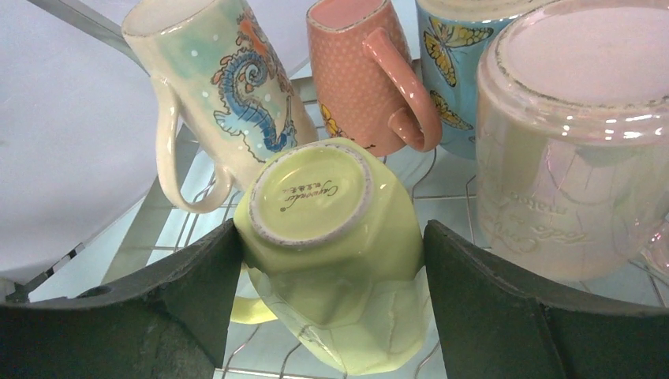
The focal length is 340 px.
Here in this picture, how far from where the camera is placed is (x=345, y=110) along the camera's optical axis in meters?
0.241

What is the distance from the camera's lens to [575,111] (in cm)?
11.0

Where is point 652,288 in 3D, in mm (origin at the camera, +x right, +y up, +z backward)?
(163, -51, -175)

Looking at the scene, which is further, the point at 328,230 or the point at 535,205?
the point at 535,205

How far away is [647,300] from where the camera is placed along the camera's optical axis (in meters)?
0.172

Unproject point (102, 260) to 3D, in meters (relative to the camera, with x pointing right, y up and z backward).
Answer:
(-0.252, -0.076, -0.361)

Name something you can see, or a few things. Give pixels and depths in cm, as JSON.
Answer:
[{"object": "salmon dotted mug", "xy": [355, 71], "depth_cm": 21.6}, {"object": "pearly mug", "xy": [568, 142], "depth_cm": 11.4}, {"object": "butterfly mug", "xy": [450, 71], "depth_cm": 19.4}, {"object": "seahorse mug", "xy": [221, 79], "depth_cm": 20.7}]

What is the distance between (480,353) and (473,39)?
0.146 m

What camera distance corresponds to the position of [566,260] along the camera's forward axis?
0.167m

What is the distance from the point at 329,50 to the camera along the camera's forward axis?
0.212 m

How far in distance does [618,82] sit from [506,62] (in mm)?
36

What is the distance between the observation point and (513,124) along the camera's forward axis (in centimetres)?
12.4

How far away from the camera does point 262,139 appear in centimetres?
24.6

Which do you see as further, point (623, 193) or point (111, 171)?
point (111, 171)

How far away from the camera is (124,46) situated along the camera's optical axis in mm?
278

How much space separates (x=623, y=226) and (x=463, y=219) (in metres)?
0.091

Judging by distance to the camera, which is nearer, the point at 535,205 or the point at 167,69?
the point at 535,205

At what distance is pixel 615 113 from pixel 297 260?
11.1cm
